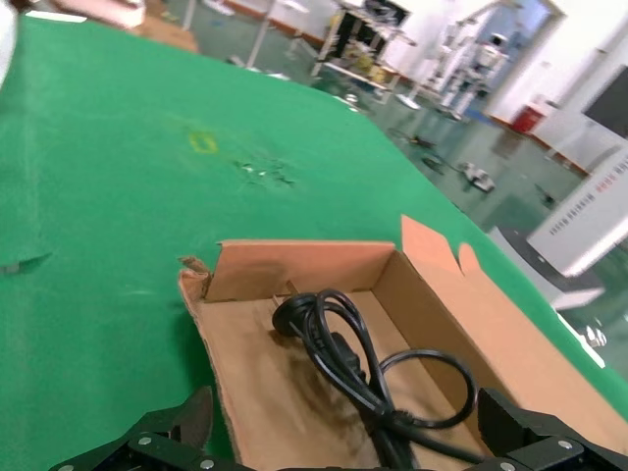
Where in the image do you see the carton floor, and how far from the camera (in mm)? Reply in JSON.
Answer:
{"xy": [255, 354], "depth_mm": 263}

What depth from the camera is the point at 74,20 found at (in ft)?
1.769

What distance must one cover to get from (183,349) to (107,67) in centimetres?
41.0

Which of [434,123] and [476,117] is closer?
[434,123]

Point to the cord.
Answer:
(342, 343)

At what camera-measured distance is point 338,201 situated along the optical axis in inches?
19.32

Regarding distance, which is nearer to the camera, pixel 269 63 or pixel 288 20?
pixel 269 63

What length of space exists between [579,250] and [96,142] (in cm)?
231.6

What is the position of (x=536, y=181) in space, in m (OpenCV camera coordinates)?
(2.826, -0.728, 4.899)

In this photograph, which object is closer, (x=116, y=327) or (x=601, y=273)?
(x=116, y=327)

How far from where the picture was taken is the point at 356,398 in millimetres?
232

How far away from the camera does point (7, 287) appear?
220 mm

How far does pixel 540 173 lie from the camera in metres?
5.299

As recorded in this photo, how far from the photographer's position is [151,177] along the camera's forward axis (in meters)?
0.359

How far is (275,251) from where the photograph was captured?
10.97 inches

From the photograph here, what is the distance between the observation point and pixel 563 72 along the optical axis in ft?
18.319

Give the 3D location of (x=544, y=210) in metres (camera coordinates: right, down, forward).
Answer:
(2.438, -0.292, 4.081)

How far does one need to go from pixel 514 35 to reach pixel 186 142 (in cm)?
620.4

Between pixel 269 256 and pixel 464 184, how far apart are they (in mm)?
3594
